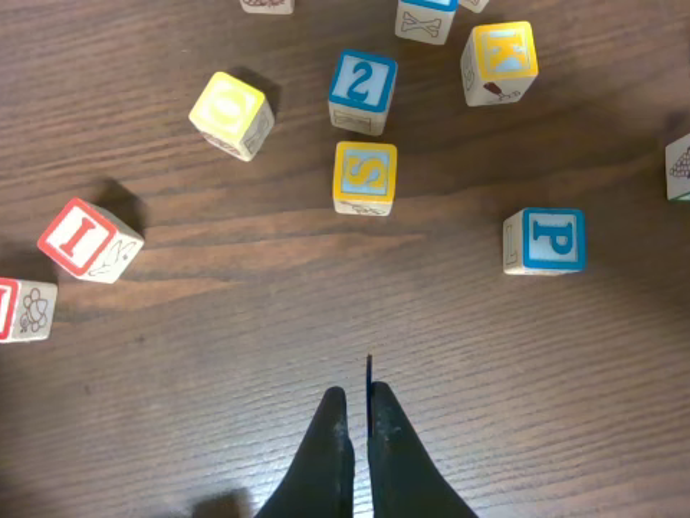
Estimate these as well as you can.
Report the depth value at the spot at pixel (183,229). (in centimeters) About 25.7 centimeters.
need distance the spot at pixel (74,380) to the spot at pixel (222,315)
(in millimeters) About 86 millimeters.
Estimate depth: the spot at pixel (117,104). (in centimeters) About 26.7 centimeters.
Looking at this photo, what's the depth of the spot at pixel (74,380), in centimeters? About 24.8 centimeters.
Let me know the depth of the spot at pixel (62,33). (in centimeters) About 27.4 centimeters.
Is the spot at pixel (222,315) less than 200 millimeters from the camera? No.
